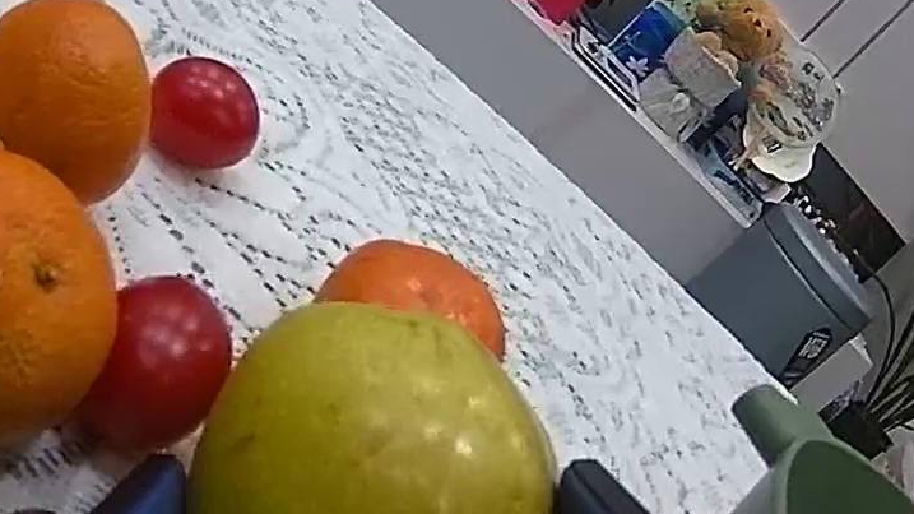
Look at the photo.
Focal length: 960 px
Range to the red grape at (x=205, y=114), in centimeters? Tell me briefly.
Depth: 24.6 centimeters.
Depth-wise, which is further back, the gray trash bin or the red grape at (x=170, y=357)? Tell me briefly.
The gray trash bin, it's more distant.
